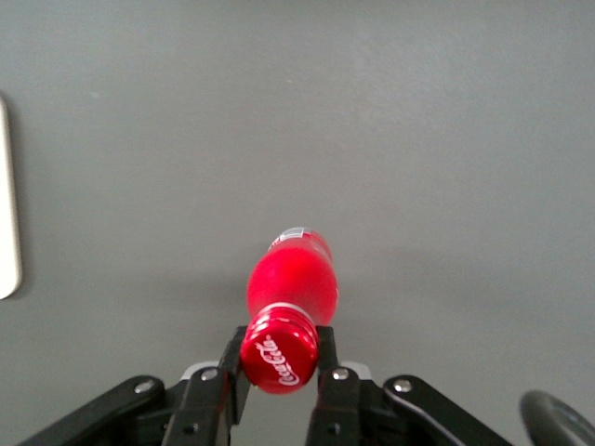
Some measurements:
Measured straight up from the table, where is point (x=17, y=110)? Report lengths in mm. It's 0 mm up.
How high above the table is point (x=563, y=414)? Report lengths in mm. Its height is 91 mm.
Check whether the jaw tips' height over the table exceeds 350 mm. No
